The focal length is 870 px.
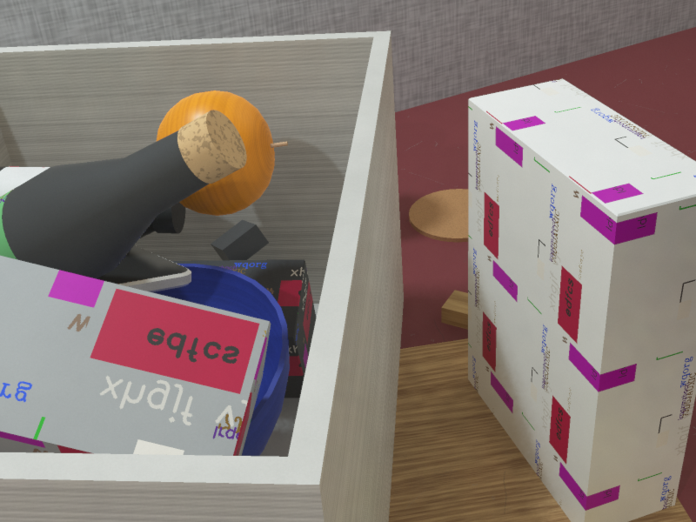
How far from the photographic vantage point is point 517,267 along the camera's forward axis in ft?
1.61

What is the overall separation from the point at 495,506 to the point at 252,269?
222mm

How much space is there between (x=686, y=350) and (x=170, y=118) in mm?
306

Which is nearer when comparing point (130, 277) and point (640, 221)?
point (640, 221)

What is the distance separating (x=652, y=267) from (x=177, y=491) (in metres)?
0.25

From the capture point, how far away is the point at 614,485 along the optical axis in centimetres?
47.8

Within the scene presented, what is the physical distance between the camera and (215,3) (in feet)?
2.81

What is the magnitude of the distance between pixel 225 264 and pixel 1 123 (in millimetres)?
201

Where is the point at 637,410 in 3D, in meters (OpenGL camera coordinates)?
(0.150, -0.077, -0.452)

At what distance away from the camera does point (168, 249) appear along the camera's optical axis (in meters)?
0.69

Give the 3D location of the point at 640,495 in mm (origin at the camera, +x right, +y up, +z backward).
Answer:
(165, -132, -492)

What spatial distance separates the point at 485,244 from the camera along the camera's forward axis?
1.729ft

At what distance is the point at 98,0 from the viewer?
804 mm

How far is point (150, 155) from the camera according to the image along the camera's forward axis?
0.41m

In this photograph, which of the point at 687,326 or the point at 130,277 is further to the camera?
the point at 130,277

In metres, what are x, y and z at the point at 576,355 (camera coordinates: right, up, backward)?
(0.117, -0.049, -0.448)

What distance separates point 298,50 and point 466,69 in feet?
1.61

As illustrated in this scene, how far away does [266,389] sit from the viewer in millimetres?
494

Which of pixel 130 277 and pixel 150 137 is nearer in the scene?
pixel 130 277

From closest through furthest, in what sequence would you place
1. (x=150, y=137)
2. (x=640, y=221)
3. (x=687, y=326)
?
(x=640, y=221), (x=687, y=326), (x=150, y=137)

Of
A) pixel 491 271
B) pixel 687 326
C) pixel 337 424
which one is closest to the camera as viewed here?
pixel 337 424

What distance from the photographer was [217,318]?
0.36 meters

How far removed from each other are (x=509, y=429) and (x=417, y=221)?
0.914 ft
